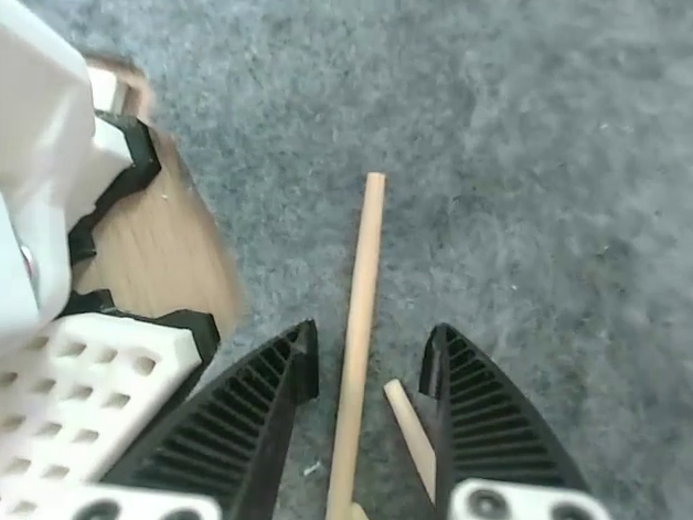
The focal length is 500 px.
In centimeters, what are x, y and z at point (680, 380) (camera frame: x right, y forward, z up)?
(8.9, 13.6, -3.2)

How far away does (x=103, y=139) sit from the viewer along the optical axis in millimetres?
134

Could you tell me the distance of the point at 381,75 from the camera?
0.143 meters

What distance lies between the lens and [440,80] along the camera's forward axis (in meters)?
0.142

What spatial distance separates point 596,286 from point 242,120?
11.0 cm

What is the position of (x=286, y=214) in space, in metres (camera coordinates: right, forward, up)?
(-0.017, 0.143, 0.013)

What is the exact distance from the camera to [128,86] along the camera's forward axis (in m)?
0.150

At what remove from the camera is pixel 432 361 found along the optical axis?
0.395 feet

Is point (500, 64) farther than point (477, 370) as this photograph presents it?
Yes

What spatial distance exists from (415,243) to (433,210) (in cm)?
1.1

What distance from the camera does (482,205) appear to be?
0.140 m

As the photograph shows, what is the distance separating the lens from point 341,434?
5.27 inches

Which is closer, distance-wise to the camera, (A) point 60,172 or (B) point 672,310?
(A) point 60,172

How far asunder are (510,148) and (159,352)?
0.354 feet

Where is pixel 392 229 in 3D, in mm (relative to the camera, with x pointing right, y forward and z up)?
(13, 141, 9)

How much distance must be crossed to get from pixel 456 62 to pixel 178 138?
0.083m

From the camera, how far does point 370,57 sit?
0.144 m

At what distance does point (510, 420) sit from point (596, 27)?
0.113 m

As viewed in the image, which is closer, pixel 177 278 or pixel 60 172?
pixel 60 172

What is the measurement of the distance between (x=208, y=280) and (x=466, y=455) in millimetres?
88

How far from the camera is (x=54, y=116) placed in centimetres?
10.6
